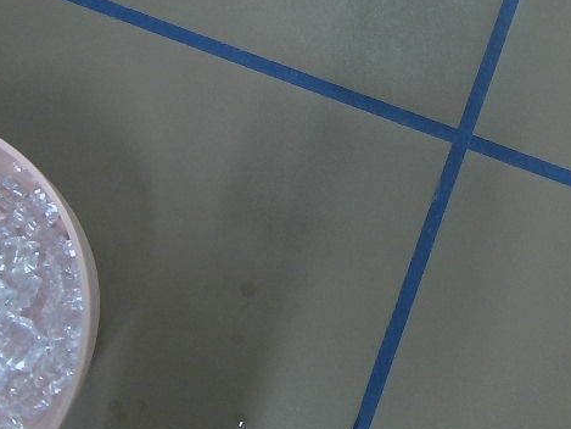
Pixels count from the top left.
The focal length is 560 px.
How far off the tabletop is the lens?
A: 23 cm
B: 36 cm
B
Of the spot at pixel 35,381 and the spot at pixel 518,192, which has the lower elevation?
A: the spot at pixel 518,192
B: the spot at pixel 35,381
A
